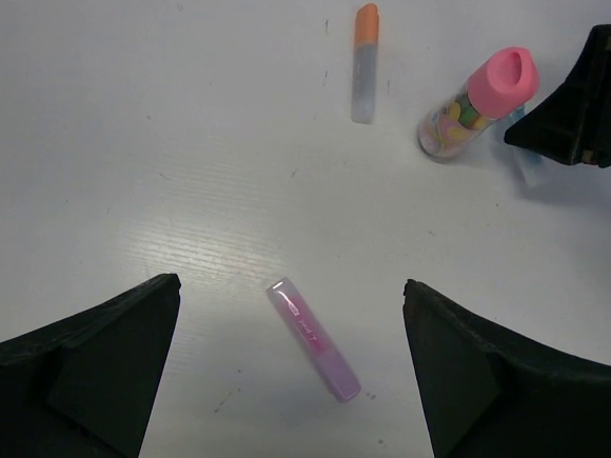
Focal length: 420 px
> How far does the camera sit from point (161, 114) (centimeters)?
37.7 centimeters
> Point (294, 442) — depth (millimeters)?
344 millimeters
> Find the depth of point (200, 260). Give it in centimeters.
35.9 centimeters
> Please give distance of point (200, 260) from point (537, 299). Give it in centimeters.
32.3 centimeters
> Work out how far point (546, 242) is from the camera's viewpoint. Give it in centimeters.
41.1 centimeters
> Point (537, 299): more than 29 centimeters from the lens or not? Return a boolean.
true
